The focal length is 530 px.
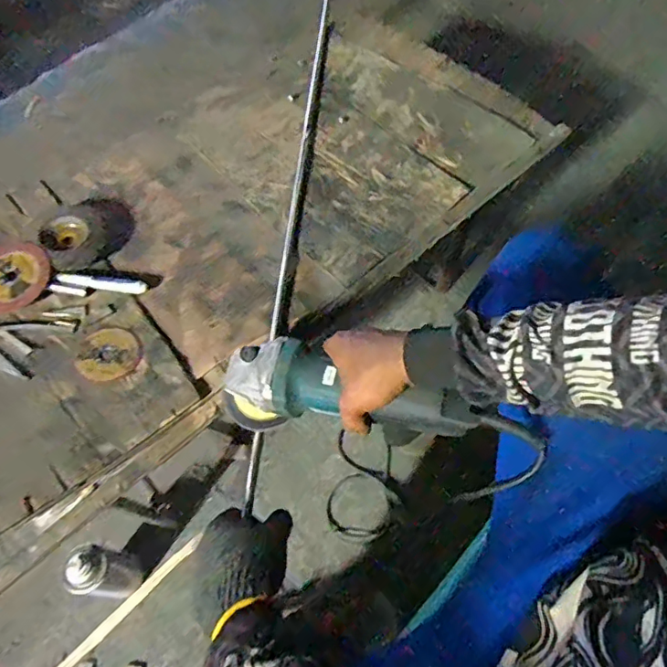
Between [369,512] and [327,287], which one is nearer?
[327,287]

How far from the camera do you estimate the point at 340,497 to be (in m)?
0.919

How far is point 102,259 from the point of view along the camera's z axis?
653mm

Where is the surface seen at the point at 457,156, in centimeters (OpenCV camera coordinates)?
(17.7, -25.3, 76.0)

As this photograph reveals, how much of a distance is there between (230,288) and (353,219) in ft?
0.618

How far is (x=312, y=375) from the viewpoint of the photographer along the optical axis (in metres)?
0.493

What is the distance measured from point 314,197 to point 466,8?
17.63 inches

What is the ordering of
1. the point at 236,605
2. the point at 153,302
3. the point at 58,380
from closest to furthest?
1. the point at 236,605
2. the point at 58,380
3. the point at 153,302

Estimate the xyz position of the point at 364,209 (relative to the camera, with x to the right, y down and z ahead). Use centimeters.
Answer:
(4.2, -16.8, 71.9)

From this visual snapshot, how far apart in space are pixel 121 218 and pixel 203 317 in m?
0.185

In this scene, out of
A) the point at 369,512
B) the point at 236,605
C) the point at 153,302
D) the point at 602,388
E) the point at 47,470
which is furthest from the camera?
the point at 369,512

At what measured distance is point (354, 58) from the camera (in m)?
0.886

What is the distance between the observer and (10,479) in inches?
19.88

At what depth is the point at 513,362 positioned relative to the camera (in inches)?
15.29

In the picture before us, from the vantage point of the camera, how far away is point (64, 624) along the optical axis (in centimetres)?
92.6

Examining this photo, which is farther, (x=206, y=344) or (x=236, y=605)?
(x=206, y=344)

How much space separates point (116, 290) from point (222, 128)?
1.028 feet

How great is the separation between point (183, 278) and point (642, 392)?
0.515 m

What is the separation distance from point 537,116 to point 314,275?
43.9cm

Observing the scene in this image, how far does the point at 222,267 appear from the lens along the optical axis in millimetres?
678

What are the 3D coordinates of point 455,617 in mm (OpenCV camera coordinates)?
(94, 219, 410)

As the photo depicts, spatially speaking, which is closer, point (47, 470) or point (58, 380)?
point (47, 470)

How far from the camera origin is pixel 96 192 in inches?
28.22
